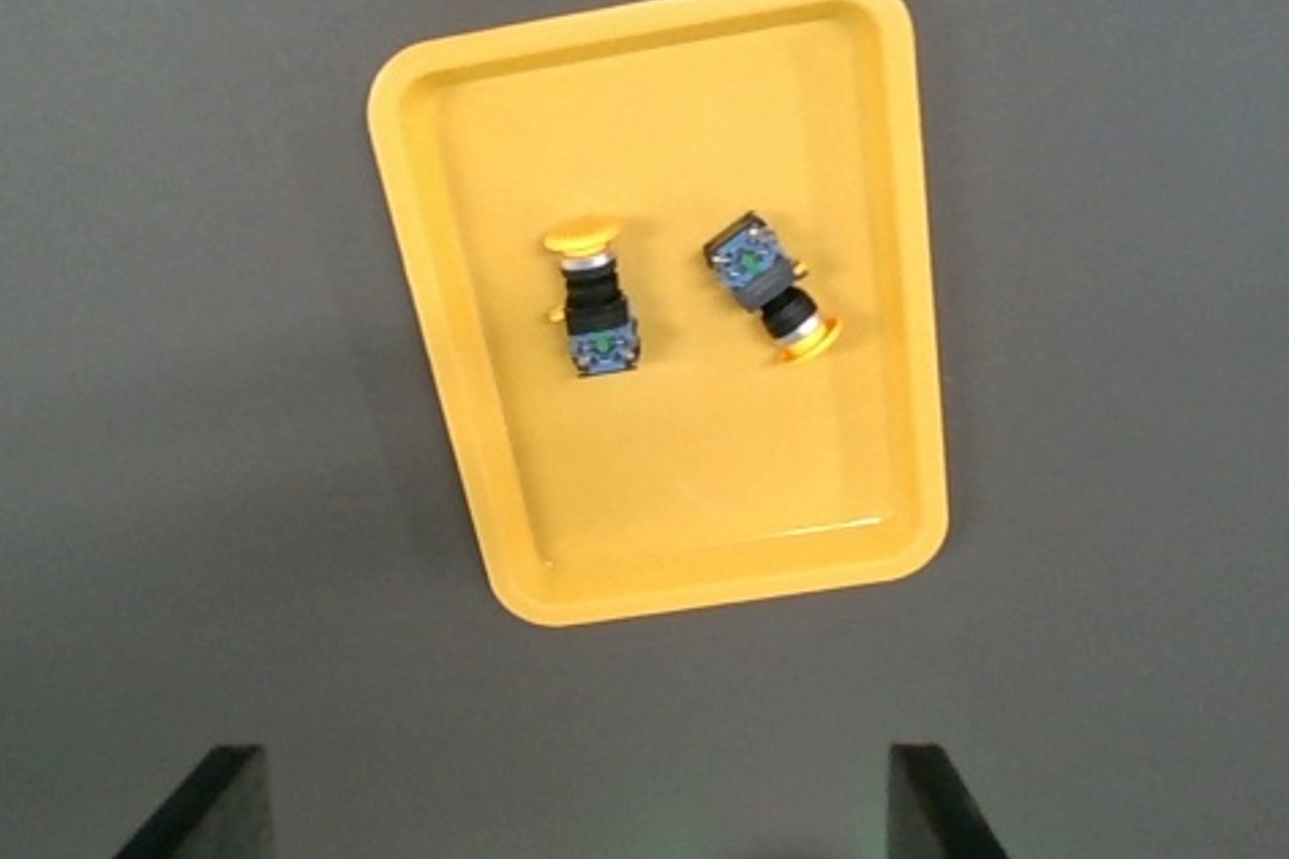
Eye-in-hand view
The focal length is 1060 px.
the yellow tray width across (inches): 10.6
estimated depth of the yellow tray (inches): 24.7
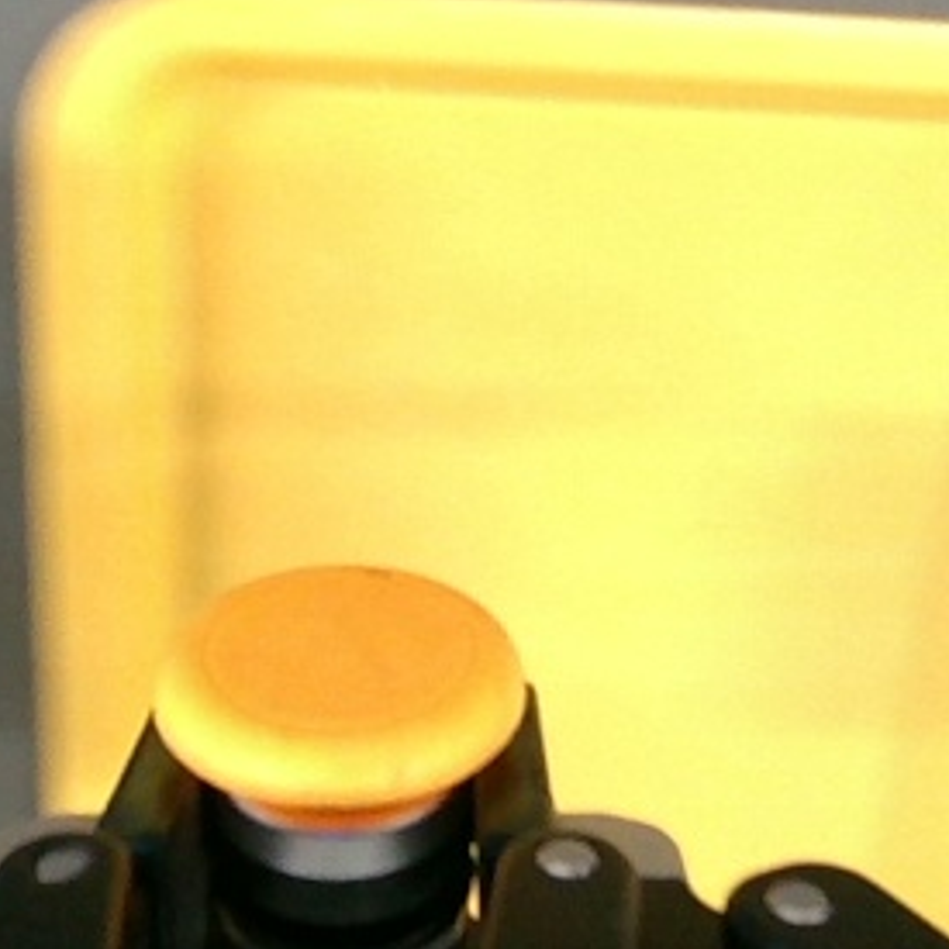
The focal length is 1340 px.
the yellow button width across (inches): 1.5
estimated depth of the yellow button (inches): 5.2
